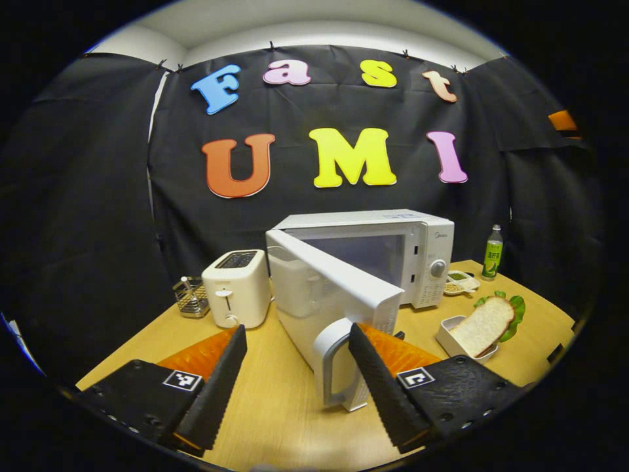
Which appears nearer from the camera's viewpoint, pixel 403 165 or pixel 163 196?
pixel 163 196

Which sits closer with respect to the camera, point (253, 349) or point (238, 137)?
point (253, 349)

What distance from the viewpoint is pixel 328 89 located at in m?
0.73

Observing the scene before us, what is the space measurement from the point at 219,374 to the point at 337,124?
939mm

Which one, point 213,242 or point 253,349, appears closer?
point 253,349

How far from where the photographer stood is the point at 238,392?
22.7 cm

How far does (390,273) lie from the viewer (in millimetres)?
515

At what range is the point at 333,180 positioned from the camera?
0.81 m

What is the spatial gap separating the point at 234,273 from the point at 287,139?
0.65m

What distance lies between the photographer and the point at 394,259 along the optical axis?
19.42 inches

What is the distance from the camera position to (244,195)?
0.76 meters

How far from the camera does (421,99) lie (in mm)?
718

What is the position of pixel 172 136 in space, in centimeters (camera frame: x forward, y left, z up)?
(65.7, 60.6, 49.7)

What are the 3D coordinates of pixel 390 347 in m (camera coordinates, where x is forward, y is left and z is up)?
(0.101, -0.046, -0.074)

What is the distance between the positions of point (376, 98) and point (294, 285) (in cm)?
98.1

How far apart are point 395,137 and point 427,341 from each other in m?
0.87

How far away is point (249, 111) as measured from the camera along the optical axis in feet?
2.35
